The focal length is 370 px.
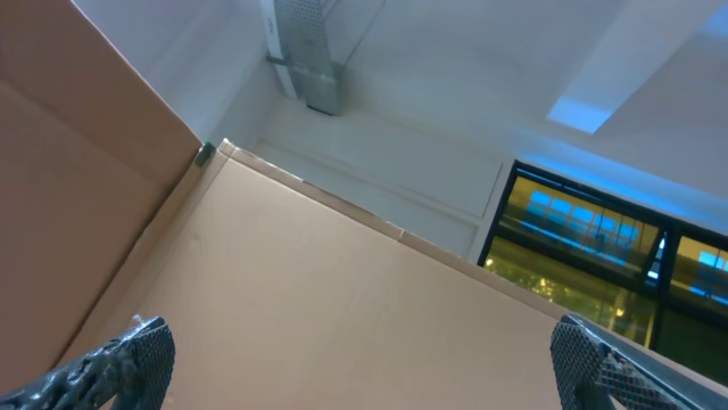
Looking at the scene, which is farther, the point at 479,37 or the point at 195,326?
the point at 479,37

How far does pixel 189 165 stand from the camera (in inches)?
33.73

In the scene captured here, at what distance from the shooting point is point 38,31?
19.37 inches

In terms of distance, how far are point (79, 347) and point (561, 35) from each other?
83.33 inches

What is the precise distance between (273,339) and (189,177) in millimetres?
421

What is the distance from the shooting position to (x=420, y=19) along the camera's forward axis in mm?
2103

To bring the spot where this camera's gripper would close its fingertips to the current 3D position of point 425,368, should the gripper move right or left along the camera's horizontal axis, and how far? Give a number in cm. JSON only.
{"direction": "right", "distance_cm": 13.0}

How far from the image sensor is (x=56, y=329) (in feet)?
2.224

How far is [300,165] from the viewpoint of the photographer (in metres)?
2.842

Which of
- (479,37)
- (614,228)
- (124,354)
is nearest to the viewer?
(124,354)

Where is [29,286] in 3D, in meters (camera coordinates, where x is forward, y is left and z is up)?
(0.604, 0.556, -0.133)

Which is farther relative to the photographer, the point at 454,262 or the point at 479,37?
the point at 479,37

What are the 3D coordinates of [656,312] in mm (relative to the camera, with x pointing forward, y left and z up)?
(2199, -1764, -641)

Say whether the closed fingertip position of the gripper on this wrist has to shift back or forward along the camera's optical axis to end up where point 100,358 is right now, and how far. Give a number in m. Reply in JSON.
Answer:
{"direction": "back", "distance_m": 0.026}

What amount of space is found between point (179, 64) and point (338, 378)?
244.8 cm

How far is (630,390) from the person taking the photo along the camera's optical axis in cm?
6.7

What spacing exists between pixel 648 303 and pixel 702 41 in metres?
1.513

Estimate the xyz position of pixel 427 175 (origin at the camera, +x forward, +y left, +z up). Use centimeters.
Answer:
(260.3, -44.1, 21.3)

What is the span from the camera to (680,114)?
1734 millimetres

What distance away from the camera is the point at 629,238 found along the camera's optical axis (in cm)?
232.3

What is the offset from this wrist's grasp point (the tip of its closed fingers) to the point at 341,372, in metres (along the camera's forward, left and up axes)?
(0.680, 0.047, -0.318)

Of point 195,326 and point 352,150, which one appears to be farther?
point 352,150

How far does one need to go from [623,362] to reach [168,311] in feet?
3.016

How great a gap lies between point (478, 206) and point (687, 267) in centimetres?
132.4

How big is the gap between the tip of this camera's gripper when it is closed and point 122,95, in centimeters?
72.2

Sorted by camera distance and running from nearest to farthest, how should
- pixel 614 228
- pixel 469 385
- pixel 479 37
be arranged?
pixel 469 385
pixel 479 37
pixel 614 228

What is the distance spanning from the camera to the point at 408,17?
2141 mm
